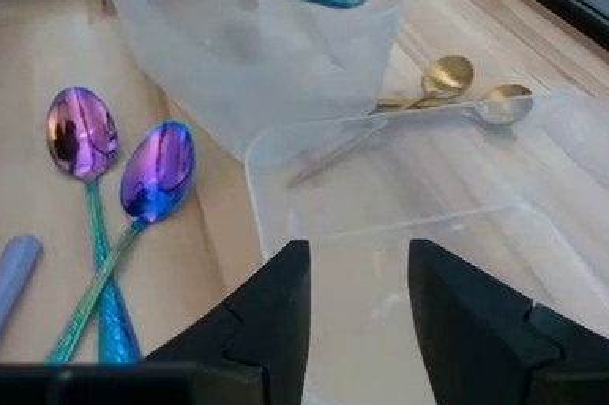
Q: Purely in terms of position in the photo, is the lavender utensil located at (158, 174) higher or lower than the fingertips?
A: In the photo, the lavender utensil located at (158, 174) appears higher than the fingertips.
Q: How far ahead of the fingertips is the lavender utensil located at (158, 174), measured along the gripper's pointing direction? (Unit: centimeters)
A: About 18.3cm, forward only.
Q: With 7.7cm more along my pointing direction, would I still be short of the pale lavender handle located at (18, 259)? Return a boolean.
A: true
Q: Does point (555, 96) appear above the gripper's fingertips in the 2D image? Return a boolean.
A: True.
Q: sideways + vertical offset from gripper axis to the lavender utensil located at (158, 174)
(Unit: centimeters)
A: It's 10.4cm to the left and 5.1cm down.
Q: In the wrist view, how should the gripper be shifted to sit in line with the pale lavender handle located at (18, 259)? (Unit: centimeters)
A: Slide 17.2cm to the left and 8.5cm down.
